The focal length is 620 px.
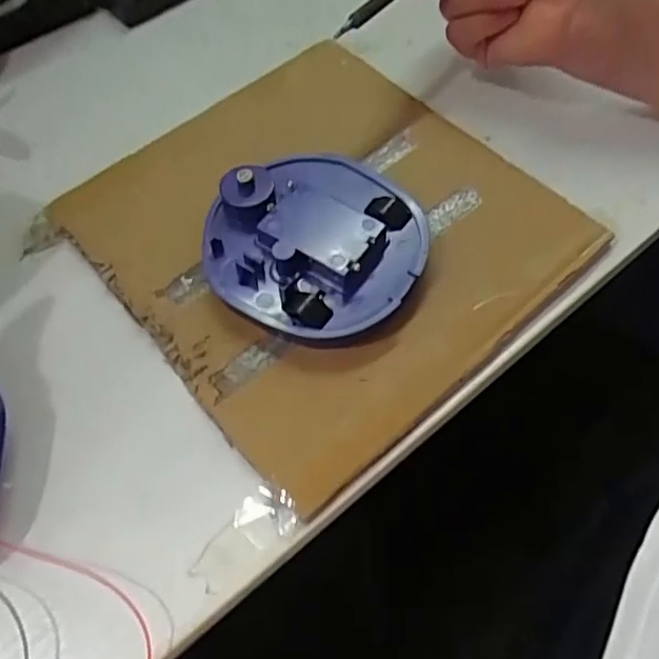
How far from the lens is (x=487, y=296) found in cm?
31.0

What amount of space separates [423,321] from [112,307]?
0.16 metres

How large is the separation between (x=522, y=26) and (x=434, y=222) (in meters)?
0.13

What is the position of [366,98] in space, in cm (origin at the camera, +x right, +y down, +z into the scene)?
(2.2, -13.7, 36.7)

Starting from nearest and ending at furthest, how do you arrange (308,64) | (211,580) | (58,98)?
(211,580)
(308,64)
(58,98)

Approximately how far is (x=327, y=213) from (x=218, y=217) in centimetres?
5.6

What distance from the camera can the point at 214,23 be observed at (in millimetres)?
429

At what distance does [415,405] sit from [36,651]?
18.2cm

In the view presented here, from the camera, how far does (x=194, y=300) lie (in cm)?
30.9

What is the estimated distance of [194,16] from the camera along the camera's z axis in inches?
16.52

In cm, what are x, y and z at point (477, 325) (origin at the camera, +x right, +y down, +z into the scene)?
(7.3, -0.2, 30.5)

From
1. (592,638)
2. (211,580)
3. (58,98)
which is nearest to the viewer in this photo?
(211,580)

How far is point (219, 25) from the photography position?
1.417 feet

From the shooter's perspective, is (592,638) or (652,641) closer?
(652,641)

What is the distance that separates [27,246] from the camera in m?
0.34

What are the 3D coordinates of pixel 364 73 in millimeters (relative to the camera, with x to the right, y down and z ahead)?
(21, -153, 371)

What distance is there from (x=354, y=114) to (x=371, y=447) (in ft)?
0.69

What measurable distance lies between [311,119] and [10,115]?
0.19 metres

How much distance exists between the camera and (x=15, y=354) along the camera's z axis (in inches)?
12.10

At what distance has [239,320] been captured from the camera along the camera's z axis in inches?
11.81

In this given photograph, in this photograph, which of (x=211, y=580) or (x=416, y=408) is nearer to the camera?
(x=211, y=580)

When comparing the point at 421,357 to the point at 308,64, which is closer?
the point at 421,357

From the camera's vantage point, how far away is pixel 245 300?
29.7cm
